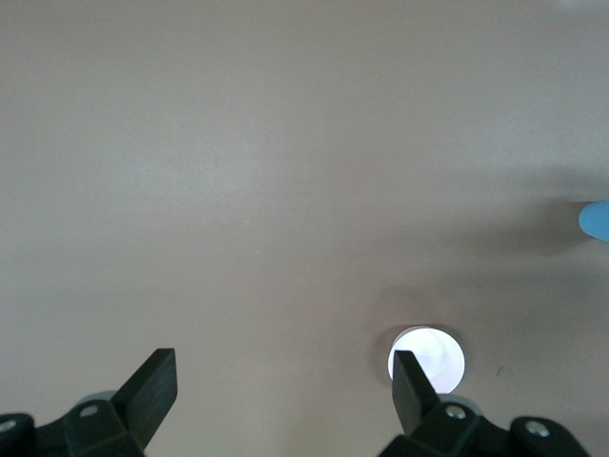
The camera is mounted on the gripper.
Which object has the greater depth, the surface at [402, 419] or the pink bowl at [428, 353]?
the pink bowl at [428, 353]
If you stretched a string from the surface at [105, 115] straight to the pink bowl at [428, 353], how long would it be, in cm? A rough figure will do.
~68 cm
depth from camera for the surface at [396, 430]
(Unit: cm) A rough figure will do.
~65 cm
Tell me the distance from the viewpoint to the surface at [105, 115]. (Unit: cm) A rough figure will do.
~63 cm
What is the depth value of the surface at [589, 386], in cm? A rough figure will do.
~61 cm
